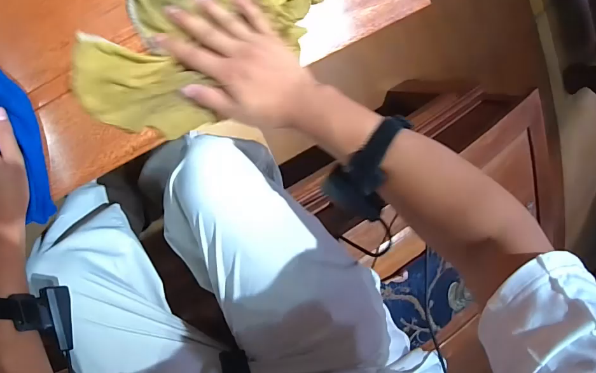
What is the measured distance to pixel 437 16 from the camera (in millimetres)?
1115

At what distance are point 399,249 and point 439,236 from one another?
0.306 m

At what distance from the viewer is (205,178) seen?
0.432 metres

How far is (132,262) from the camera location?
516 mm

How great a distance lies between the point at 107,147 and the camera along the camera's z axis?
0.368 metres

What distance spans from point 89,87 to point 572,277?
453mm

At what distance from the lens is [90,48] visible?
332 millimetres

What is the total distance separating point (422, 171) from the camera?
12.72 inches

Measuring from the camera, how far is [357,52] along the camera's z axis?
3.426ft

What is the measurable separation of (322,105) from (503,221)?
0.195m

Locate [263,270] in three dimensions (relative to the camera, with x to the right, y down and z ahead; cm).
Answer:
(-3.6, 9.4, 43.1)

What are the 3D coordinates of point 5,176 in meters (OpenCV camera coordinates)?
(-0.278, 0.001, 0.300)

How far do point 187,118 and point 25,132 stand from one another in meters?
0.173

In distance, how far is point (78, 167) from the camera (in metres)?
0.360

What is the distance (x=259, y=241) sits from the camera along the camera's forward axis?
430mm

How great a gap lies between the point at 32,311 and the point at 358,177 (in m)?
0.334

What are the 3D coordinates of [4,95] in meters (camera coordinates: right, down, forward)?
(-0.293, -0.083, 0.304)
